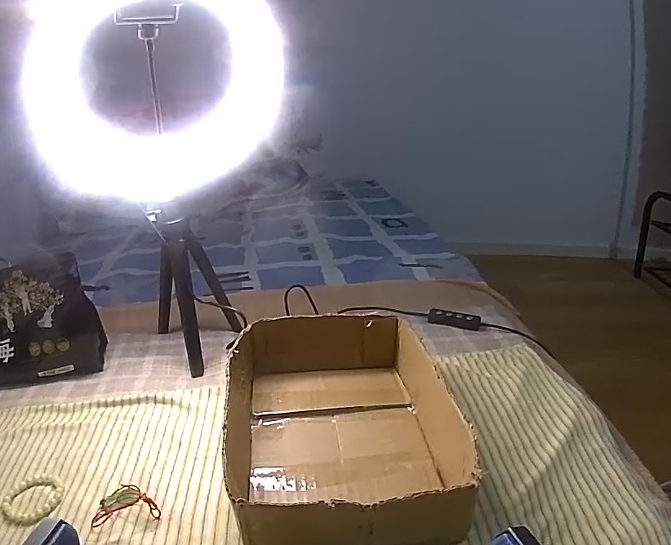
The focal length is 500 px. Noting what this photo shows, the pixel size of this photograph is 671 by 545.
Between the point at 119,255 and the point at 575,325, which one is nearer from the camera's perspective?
the point at 119,255

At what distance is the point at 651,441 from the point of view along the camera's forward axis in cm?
90.9

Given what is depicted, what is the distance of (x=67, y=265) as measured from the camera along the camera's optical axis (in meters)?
0.521

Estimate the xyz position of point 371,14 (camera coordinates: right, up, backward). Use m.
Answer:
(0.153, 0.959, -1.678)

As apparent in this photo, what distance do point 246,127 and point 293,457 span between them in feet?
1.128

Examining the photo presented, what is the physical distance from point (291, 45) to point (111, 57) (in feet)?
4.430

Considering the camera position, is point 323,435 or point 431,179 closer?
point 323,435

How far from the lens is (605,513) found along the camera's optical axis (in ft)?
1.101

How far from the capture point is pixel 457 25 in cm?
171.7

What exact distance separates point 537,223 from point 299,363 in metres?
1.777

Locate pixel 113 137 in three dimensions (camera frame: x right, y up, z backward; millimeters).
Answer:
(-236, 158, -503)

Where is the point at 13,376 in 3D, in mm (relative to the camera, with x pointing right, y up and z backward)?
(-395, -113, -519)

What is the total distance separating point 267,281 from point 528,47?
1575 mm

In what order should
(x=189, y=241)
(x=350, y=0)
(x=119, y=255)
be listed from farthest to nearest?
(x=350, y=0) → (x=119, y=255) → (x=189, y=241)

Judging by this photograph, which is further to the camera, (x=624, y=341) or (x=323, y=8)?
(x=323, y=8)

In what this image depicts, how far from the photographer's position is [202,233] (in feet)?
3.807

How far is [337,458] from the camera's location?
0.405 meters

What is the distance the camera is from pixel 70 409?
1.547 ft

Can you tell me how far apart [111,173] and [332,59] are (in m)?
1.408

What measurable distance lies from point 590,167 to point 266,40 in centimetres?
188.4

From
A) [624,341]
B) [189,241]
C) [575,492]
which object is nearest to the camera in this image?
[575,492]

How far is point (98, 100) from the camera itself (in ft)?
1.601

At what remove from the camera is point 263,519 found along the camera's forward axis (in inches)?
11.04
